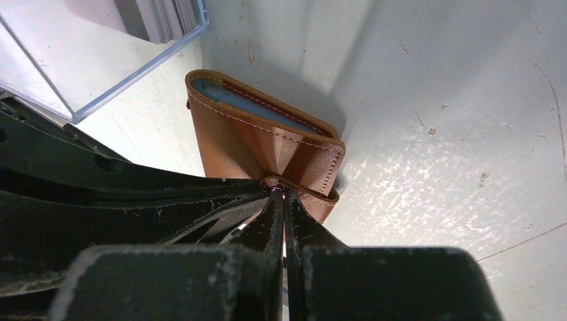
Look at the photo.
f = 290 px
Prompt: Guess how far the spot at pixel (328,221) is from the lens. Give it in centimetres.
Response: 17.8 cm

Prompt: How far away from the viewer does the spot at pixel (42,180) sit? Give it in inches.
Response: 2.7 in

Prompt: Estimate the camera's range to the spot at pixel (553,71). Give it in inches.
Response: 2.8 in

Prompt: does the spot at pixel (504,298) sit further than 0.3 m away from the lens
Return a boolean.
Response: false

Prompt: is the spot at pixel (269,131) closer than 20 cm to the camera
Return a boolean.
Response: true

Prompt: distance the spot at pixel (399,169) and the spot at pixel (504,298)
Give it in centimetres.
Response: 9.5 cm

